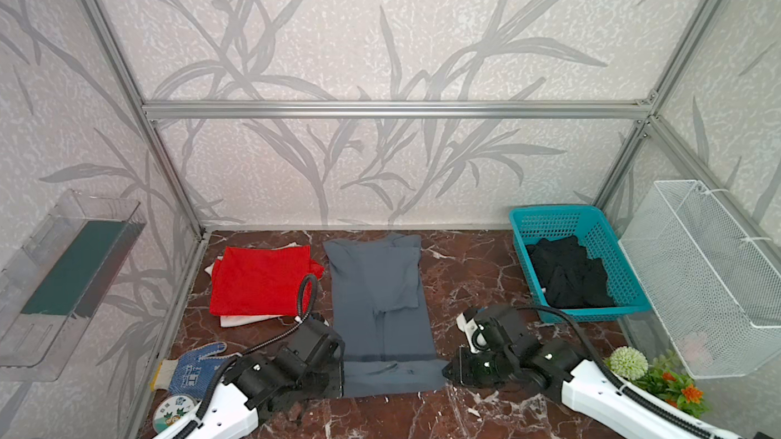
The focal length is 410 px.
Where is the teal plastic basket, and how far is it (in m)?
(599, 237), 1.115 m
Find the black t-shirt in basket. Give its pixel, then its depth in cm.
(565, 271), 106.7 cm
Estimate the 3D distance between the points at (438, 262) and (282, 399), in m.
0.727
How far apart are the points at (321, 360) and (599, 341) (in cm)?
74.5
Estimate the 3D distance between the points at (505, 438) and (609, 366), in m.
0.256
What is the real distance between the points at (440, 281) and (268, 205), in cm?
55.6
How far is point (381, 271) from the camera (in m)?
1.111
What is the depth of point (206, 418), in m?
0.484
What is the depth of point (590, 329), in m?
1.020
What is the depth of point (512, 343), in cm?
61.7
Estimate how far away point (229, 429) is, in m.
0.482
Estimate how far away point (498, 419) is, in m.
0.875
